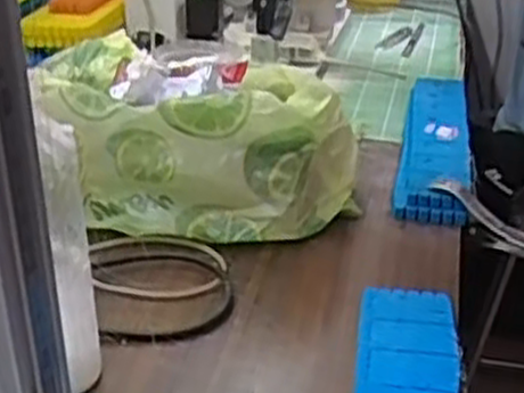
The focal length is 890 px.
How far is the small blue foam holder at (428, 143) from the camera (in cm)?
96.7
